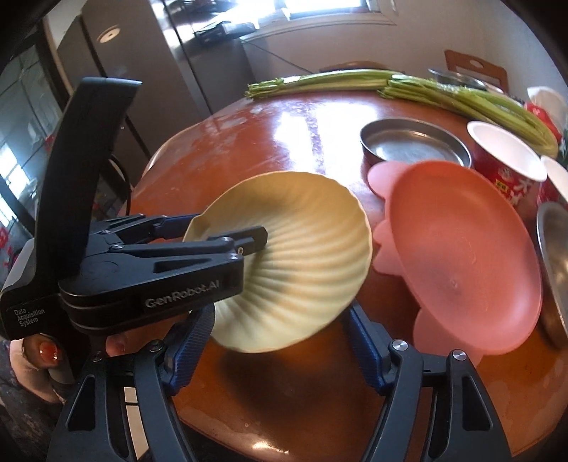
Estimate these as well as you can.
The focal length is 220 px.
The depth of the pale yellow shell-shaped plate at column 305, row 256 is 15 cm.
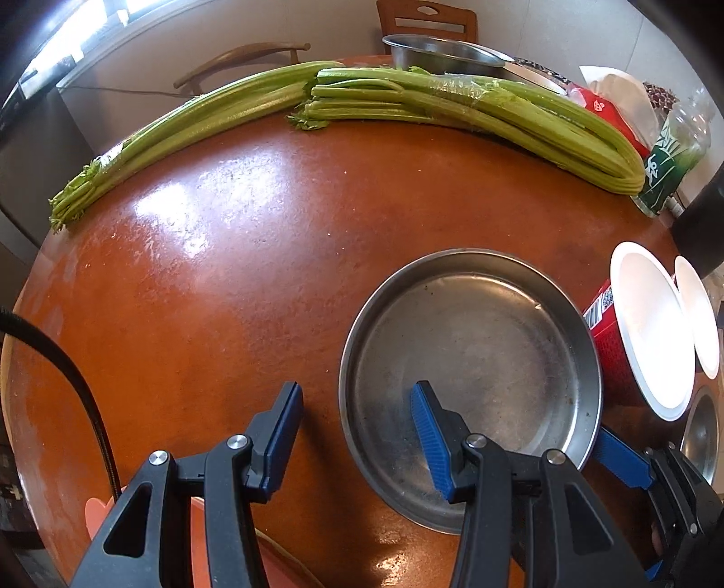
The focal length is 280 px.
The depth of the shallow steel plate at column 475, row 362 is 13 cm.
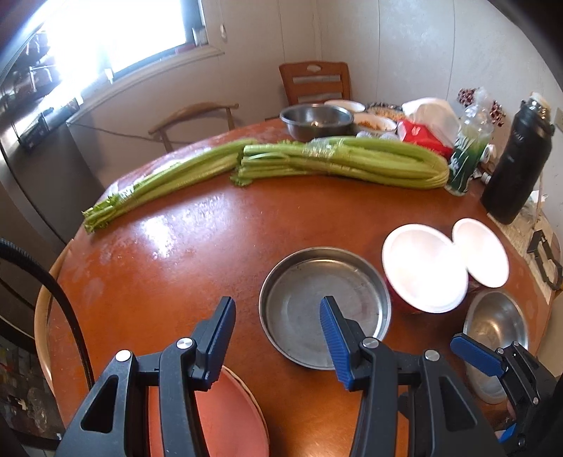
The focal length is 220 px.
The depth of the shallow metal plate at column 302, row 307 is 23 cm.
